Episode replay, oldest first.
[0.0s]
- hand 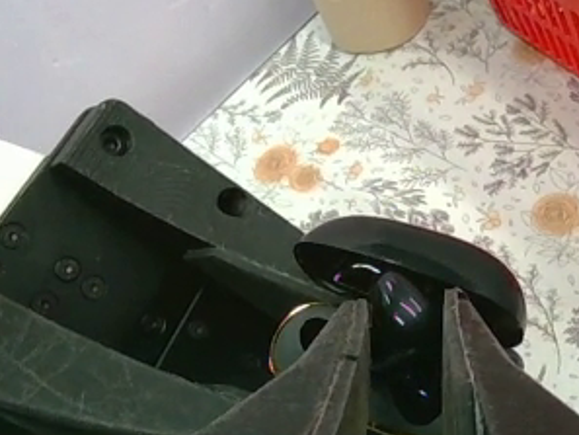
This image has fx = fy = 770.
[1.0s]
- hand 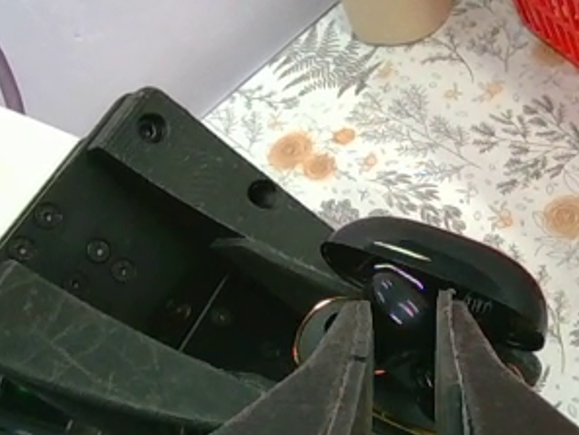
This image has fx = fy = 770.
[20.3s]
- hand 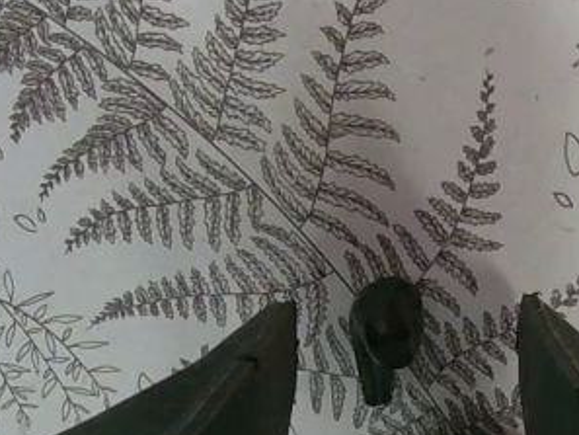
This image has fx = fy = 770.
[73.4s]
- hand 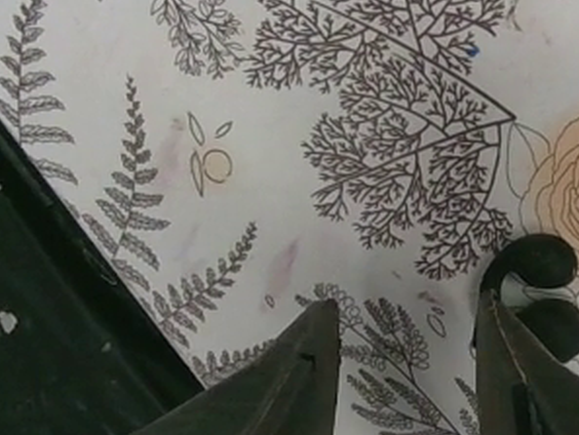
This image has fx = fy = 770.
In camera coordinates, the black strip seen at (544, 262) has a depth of 15 cm.
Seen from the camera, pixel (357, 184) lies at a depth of 17 cm.
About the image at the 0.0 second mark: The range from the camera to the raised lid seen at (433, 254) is 15 cm.
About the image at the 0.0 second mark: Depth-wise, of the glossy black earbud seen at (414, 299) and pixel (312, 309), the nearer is the glossy black earbud seen at (414, 299).
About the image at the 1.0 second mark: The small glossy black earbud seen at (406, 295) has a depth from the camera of 16 cm.
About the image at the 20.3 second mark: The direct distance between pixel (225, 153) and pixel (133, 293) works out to 4 cm.
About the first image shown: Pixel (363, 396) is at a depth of 11 cm.
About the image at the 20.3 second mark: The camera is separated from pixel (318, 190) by 16 cm.
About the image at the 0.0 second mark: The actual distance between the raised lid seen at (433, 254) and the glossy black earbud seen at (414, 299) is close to 1 cm.
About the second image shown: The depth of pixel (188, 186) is 20 cm.
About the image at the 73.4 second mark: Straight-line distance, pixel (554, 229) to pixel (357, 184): 4 cm.
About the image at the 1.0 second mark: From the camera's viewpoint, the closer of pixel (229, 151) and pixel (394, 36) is pixel (229, 151).
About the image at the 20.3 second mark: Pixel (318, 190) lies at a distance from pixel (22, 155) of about 6 cm.
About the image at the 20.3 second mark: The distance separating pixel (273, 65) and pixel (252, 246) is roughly 4 cm.
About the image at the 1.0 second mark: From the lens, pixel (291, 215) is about 20 cm away.
